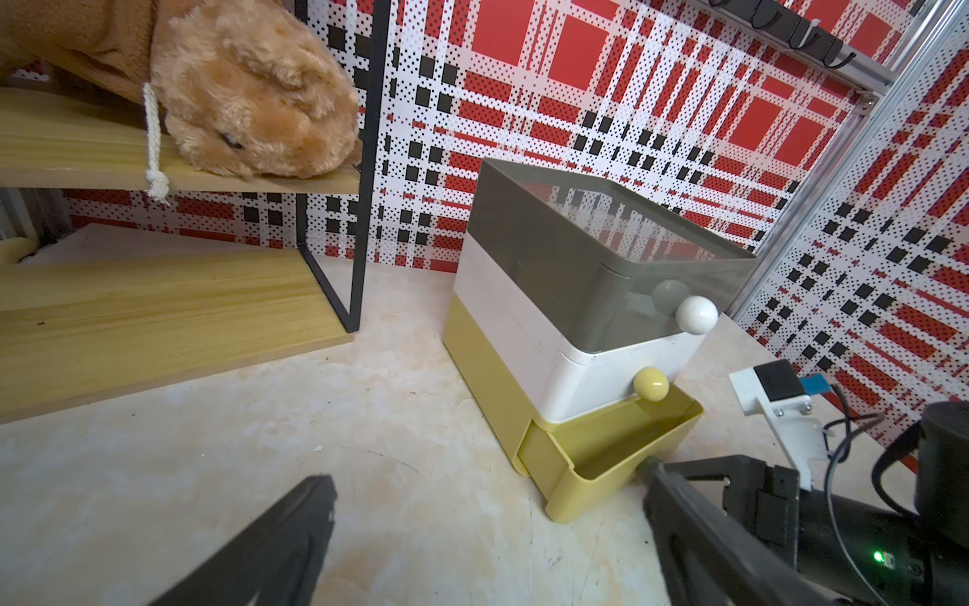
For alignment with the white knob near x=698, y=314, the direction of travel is right.
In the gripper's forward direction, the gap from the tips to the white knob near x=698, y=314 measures 161 mm.
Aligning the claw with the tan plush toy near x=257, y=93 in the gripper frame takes 139 mm left and 99 mm up.
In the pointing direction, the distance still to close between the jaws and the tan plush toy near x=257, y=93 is 172 mm.
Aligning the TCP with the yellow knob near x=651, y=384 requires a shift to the right.
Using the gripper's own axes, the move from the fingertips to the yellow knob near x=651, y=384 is 139 mm right, 105 mm down and 168 mm forward.
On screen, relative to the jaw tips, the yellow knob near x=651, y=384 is higher.
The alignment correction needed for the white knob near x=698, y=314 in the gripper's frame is 156 mm right and 37 mm down.
